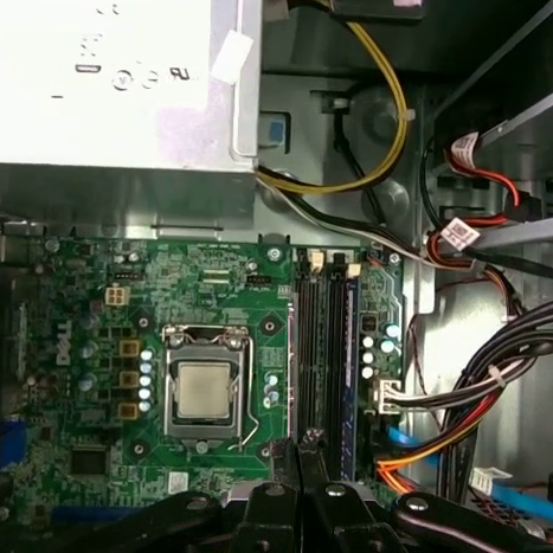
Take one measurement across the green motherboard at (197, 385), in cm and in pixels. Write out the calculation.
Physical size ~ 20.7 cm
Opposite edges: (20, 381), (371, 389)
Size in the image = sqrt((371 - 20)**2 + (389 - 381)**2) = 351 px
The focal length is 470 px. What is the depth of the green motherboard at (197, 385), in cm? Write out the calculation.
Depth = focal length * physical size / size in the image = 470 * 20.7 / 351 = 27.7 cm
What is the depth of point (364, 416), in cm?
27.5
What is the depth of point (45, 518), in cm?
27.0
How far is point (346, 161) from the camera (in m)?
0.296
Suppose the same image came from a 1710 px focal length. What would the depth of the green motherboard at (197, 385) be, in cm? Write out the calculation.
Depth = focal length * physical size / size in the image = 1710 * 20.7 / 351 = 100.8 cm
